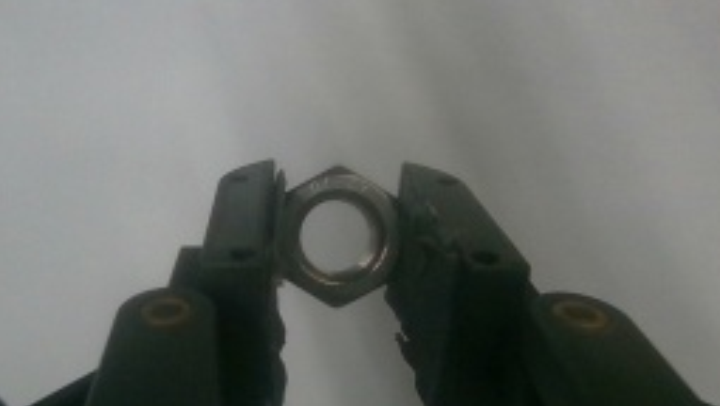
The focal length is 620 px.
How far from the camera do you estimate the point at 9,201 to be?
0.168m

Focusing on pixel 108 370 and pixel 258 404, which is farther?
pixel 258 404

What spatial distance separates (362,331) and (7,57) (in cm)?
13.5

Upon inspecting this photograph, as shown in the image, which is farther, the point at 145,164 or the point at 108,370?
the point at 145,164

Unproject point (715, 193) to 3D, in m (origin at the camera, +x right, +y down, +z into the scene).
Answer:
(0.107, -0.003, 0.203)

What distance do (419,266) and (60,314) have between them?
0.125 metres

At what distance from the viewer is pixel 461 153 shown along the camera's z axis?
0.192 m

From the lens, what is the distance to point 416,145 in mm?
190

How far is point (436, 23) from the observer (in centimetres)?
19.4

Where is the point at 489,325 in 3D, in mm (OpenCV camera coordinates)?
(16, 15, 80)

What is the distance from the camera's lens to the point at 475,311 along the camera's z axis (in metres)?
0.079

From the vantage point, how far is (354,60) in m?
0.189

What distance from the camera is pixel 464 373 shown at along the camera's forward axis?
8.2 centimetres

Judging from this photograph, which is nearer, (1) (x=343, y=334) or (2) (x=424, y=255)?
(2) (x=424, y=255)

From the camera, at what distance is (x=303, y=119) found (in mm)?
185

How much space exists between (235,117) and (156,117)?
0.024 m
